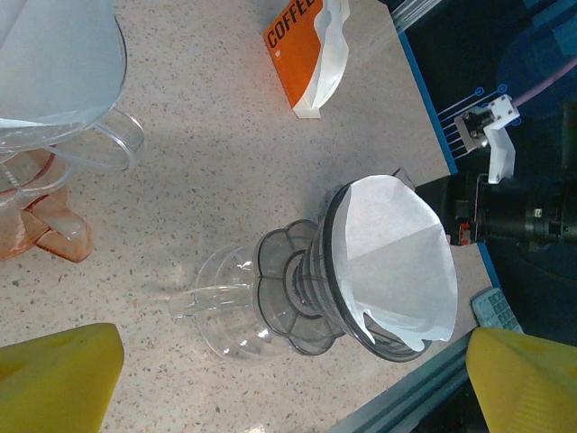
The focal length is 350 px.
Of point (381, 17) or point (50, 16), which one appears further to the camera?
point (381, 17)

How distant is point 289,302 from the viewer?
238 mm

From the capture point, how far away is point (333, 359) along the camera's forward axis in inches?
14.78

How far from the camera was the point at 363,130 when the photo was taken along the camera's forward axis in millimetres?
565

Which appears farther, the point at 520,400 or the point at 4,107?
the point at 4,107

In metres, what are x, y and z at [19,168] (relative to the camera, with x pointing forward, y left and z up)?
(0.173, 0.134, 0.024)

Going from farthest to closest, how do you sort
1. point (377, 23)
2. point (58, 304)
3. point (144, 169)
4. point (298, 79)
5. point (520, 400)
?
point (377, 23) → point (298, 79) → point (144, 169) → point (58, 304) → point (520, 400)

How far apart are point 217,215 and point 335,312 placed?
0.201 meters

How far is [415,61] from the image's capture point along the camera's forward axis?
824mm

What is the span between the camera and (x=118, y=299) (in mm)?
266

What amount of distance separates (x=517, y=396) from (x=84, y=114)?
5.75 inches

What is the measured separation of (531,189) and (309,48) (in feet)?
0.937

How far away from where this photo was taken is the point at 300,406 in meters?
0.332

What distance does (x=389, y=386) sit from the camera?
415 millimetres

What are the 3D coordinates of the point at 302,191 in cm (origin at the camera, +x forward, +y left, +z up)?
(43.0, -1.7, 3.0)

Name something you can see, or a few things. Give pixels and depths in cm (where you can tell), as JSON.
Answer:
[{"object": "white-topped clear pitcher", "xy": [54, 63]}, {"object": "handle", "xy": [216, 302], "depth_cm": 31.5}, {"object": "white paper coffee filter", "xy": [397, 262], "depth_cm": 21.6}, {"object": "orange coffee filter pack", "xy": [306, 54], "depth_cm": 42.8}, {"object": "grey dripper", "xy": [338, 298], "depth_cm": 16.5}]

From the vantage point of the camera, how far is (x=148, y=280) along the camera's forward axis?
284 millimetres

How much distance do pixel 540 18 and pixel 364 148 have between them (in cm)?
44.4
